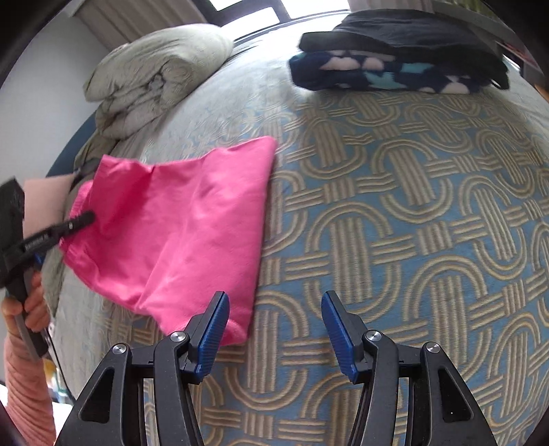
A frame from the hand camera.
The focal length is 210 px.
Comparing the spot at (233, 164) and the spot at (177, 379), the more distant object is the spot at (233, 164).
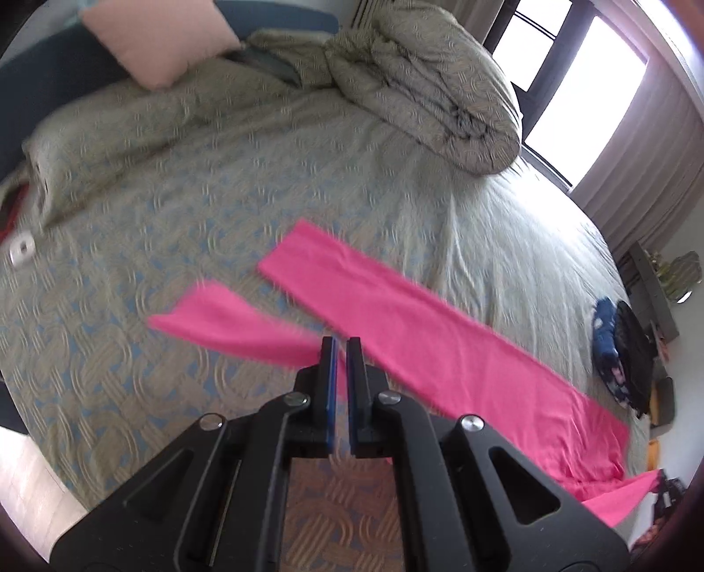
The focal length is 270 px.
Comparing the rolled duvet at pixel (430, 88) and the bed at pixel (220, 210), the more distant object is the rolled duvet.
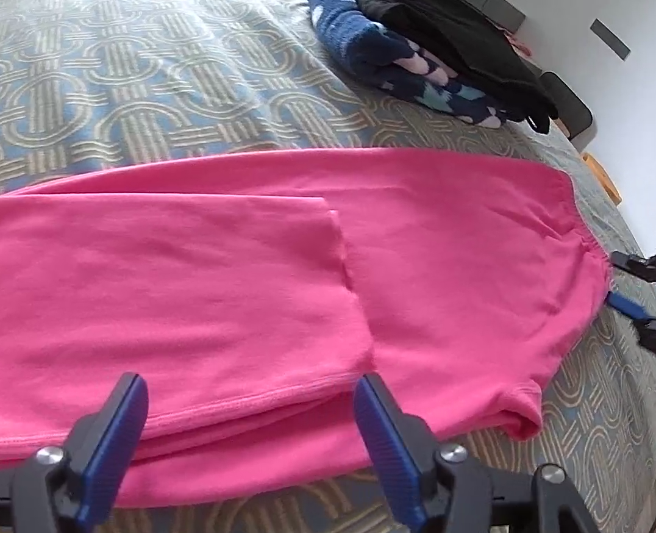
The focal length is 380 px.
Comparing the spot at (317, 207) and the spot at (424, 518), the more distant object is the spot at (317, 207).
